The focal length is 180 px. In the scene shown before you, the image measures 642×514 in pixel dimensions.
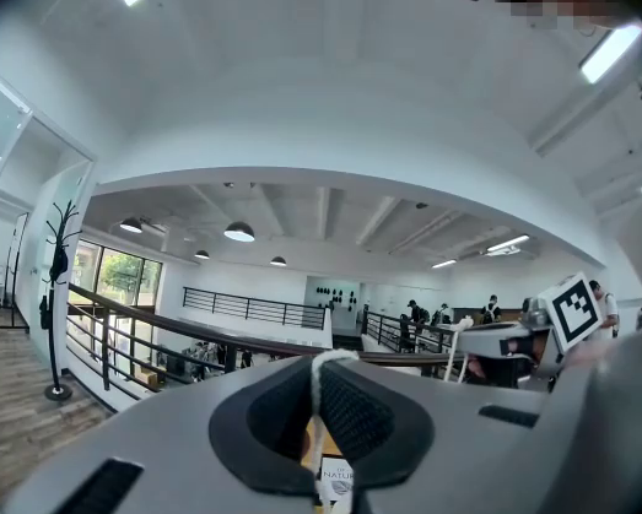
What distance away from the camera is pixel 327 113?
137.6 cm

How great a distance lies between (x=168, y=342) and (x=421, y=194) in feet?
28.416

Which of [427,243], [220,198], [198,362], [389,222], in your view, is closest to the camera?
[198,362]

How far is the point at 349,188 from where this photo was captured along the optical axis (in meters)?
1.391

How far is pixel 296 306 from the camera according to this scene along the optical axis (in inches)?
273.91

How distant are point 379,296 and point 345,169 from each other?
700.0 cm

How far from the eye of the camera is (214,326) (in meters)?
6.368

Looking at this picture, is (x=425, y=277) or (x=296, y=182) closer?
(x=296, y=182)

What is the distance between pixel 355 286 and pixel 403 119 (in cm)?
676.6

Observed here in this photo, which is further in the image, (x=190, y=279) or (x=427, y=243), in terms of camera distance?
(x=190, y=279)

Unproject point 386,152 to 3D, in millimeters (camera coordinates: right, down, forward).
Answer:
(496, -798, 1280)

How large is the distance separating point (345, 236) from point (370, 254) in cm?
146.9

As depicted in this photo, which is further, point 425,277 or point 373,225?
point 425,277

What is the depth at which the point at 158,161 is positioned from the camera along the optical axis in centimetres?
126.3

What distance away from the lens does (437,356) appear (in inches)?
40.64

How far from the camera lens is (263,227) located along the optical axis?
6318mm

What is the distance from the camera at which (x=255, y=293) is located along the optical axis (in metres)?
7.076

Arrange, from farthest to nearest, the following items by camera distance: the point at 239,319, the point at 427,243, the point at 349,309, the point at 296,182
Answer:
the point at 349,309, the point at 239,319, the point at 427,243, the point at 296,182

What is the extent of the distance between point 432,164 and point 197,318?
8.544 metres

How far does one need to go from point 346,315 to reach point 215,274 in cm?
582.9

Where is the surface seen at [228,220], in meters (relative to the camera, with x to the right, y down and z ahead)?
(-2.940, -1.212, 5.510)

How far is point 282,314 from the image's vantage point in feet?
22.769

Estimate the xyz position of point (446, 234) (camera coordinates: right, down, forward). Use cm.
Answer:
(368.7, -68.7, 488.5)
